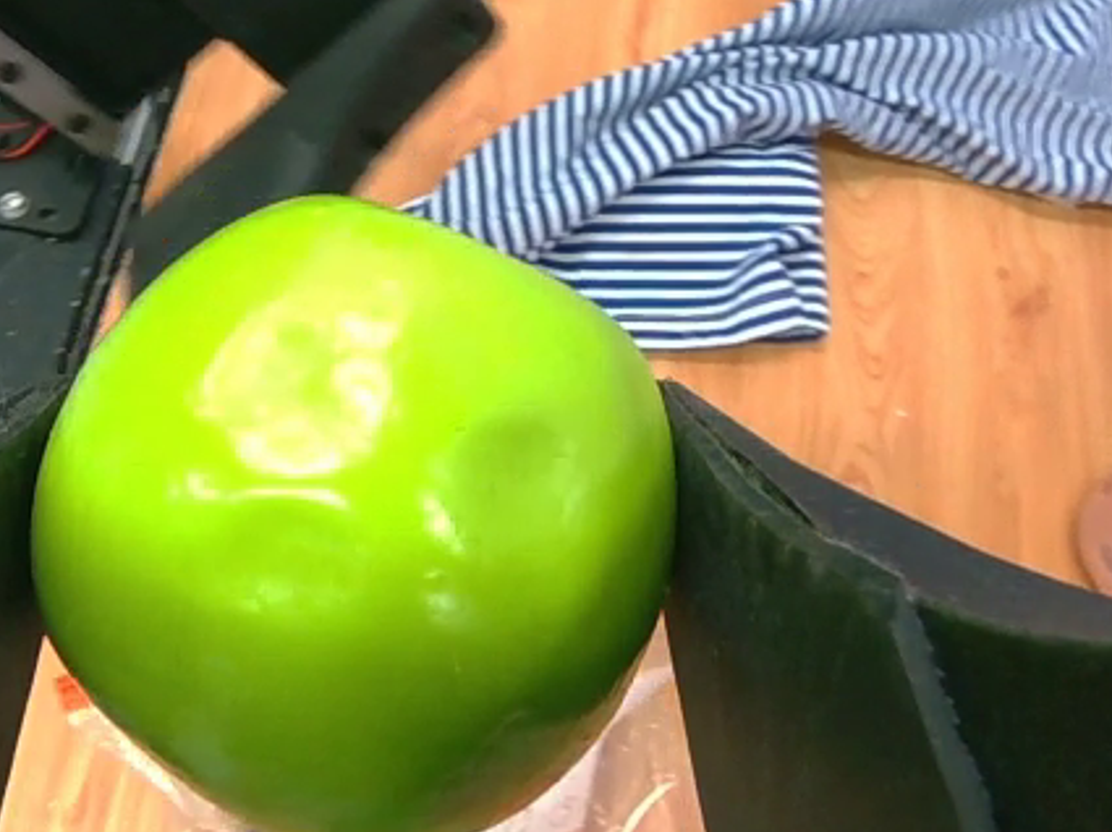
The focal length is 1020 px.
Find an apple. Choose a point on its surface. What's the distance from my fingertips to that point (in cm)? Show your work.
Where the fingertips would meet: pixel (361, 407), depth ≈ 14.9 cm
Apple: pixel (357, 487), depth ≈ 9.8 cm
Ahead = object depth - fingertip depth = 9.8 - 14.9 = -5.1 cm
Right of the fingertips ≈ 0.2 cm
Down from the fingertips ≈ 0.1 cm
Total distance = sqrt(ahead^2 + right^2 + down^2) = sqrt((-5.1)^2 + 0.2^2 + 0.1^2) = 5.1 cm
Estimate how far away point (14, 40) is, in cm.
21.8
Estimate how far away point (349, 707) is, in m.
0.097
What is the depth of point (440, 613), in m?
0.097
